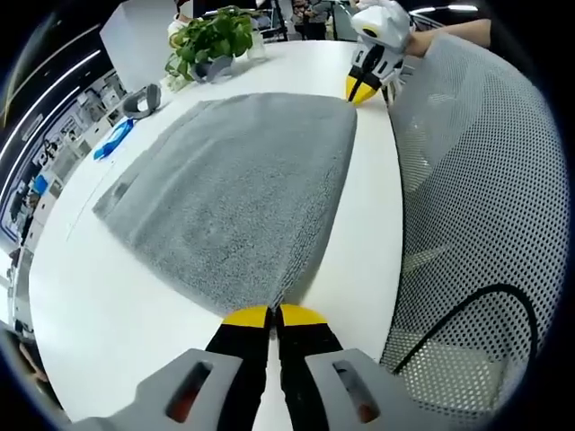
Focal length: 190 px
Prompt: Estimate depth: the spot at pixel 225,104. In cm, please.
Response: 31.4 centimetres

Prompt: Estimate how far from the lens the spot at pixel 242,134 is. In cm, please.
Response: 24.2 centimetres

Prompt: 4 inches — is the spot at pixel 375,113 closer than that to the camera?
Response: no

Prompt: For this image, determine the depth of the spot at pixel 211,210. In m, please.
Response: 0.177 metres

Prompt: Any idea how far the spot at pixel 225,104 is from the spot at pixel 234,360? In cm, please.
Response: 39.0 centimetres

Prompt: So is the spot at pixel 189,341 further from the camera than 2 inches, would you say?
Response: yes

